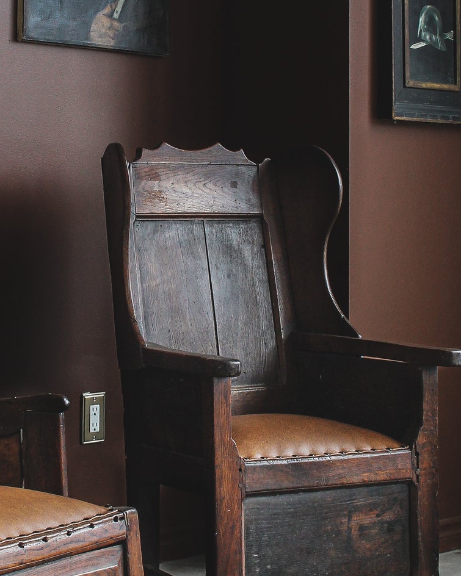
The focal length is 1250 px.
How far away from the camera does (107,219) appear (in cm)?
304

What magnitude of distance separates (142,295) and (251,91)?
3.06 feet

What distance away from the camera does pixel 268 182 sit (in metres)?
3.42

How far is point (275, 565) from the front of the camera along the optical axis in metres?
2.83

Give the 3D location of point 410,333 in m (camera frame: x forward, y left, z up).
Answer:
(3.80, -0.53, -0.13)

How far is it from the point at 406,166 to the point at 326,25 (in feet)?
1.61

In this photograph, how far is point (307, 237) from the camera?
3368 millimetres

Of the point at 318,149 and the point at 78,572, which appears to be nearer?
the point at 78,572

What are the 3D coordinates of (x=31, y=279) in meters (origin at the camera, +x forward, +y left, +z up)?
(3.37, 0.54, 0.02)

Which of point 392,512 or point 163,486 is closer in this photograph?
point 392,512

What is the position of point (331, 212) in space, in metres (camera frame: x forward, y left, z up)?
(3.29, -0.26, 0.20)

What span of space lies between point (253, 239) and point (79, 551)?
1.22 m

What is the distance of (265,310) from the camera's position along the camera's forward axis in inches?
132

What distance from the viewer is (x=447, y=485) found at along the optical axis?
155 inches

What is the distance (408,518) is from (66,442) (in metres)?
0.97

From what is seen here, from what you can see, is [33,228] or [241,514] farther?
[33,228]

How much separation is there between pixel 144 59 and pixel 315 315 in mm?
922

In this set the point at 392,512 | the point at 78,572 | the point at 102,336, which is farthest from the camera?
the point at 102,336

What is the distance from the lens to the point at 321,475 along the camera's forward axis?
9.38ft

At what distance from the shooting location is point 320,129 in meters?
3.63

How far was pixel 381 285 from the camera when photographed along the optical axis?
12.1 ft

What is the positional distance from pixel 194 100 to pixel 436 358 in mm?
1233

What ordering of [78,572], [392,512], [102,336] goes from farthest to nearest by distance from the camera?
[102,336] → [392,512] → [78,572]
